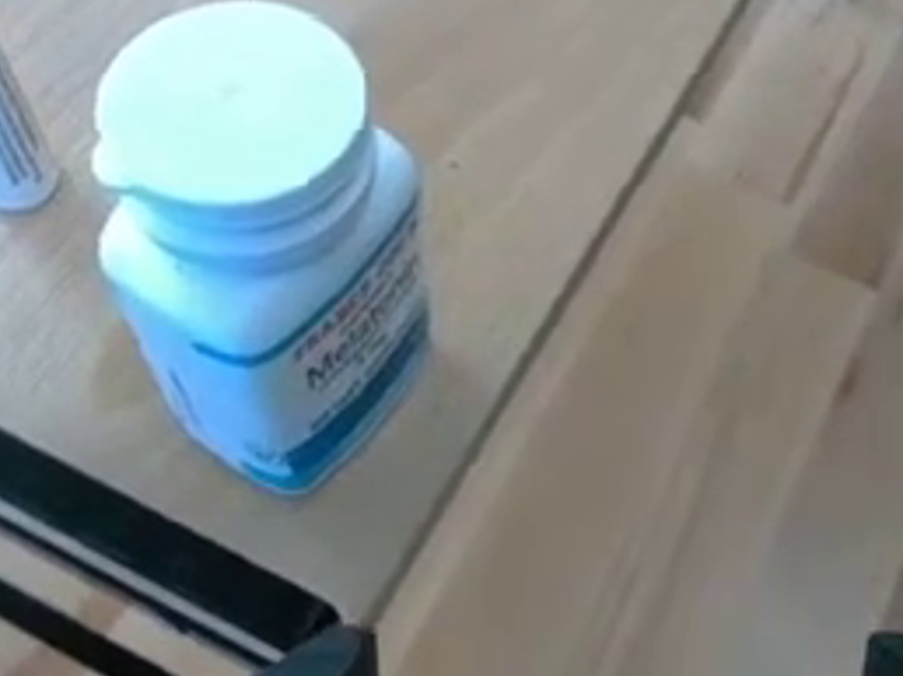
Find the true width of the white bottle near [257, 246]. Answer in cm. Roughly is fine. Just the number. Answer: 5
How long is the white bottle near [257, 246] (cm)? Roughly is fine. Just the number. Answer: 8
